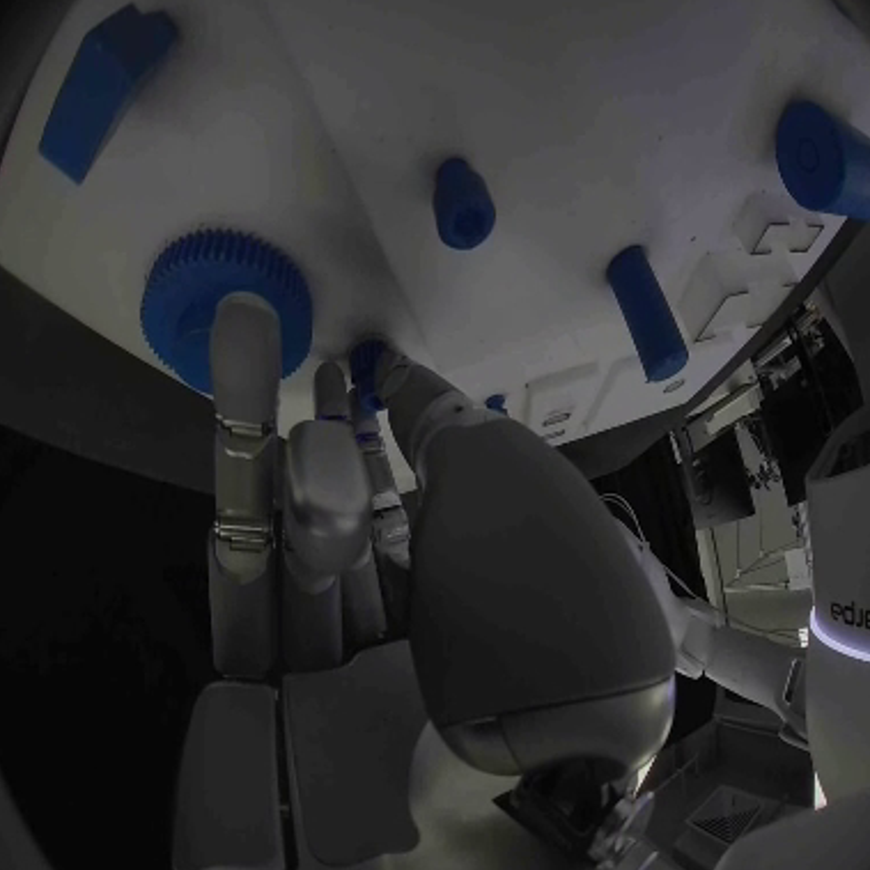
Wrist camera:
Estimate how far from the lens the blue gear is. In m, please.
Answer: 0.069 meters, roughly.
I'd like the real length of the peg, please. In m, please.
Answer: My estimate is 0.019 meters.
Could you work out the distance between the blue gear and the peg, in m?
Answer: About 0.080 meters apart.
